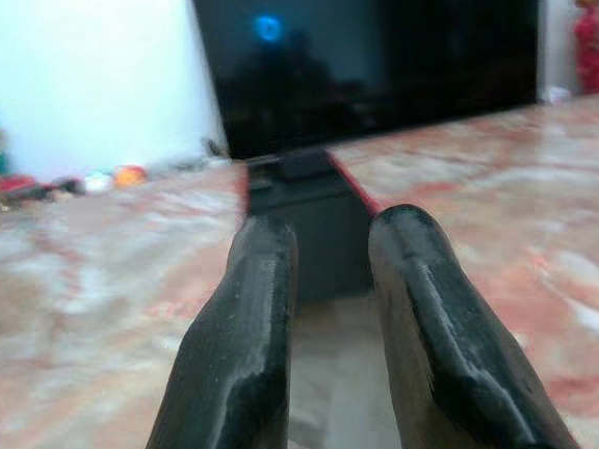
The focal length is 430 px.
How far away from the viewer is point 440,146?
816 millimetres

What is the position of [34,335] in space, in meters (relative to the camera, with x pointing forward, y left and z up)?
(0.398, 0.250, -0.105)

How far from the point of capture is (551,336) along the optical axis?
0.29 meters

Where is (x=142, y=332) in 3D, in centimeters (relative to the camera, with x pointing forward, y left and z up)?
(37.1, 13.8, -9.5)

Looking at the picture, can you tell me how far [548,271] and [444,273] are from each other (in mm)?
357

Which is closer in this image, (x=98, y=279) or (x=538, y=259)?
(x=538, y=259)

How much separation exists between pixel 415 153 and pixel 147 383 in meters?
0.64

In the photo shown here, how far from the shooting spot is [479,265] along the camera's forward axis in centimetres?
39.4

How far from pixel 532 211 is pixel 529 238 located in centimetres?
7.2

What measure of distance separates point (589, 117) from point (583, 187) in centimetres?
45.6

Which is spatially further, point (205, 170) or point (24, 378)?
point (205, 170)

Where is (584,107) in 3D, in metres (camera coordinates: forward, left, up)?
(0.910, -0.639, 0.262)

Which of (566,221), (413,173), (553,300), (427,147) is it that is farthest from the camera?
(427,147)

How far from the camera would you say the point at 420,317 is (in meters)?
0.07

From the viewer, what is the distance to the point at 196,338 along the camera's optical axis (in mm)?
65

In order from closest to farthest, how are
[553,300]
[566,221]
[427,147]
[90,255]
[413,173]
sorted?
[553,300] → [566,221] → [90,255] → [413,173] → [427,147]

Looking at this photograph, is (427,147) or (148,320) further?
(427,147)

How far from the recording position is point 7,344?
0.39 metres

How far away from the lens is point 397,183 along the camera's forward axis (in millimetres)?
649

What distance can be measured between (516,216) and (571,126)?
49.6 cm

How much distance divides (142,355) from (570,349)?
0.32 m

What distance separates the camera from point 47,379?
1.086 feet

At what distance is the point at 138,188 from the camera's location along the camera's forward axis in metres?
0.86
